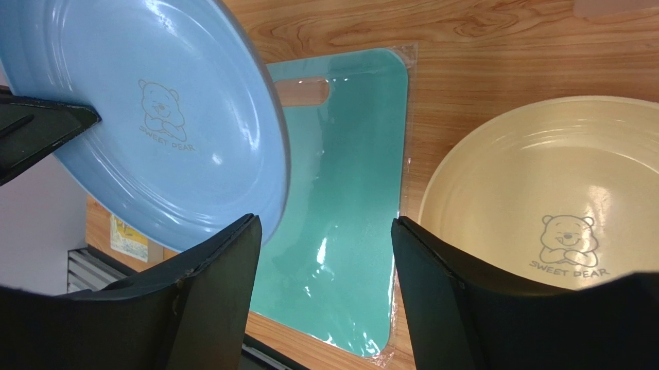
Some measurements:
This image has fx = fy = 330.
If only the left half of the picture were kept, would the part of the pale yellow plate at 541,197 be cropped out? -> yes
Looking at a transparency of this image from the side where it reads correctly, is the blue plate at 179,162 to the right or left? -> left
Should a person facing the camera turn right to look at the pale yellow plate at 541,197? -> no
